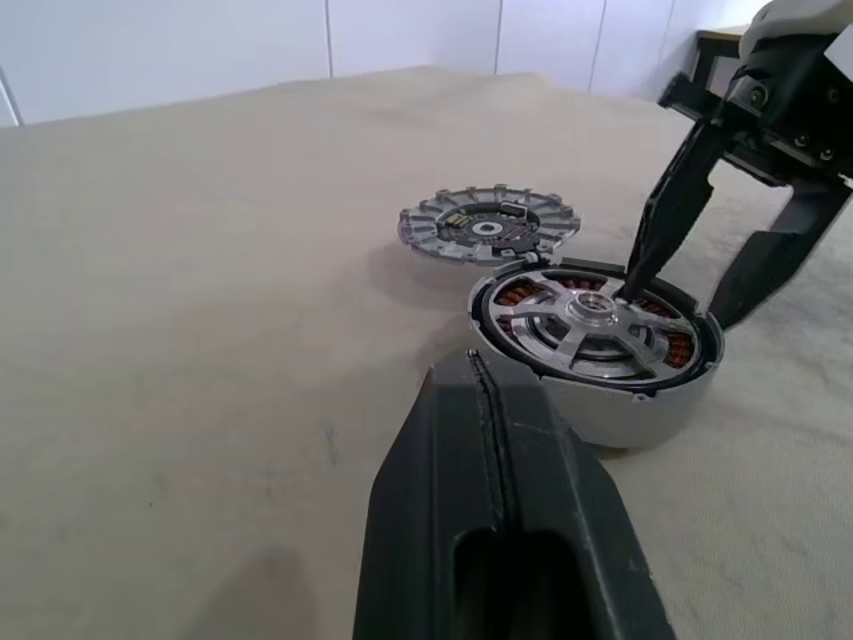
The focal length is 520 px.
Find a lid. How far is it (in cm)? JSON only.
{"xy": [493, 226], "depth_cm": 29.0}
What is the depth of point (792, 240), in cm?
20.0
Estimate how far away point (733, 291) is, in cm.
21.1
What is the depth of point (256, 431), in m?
0.192
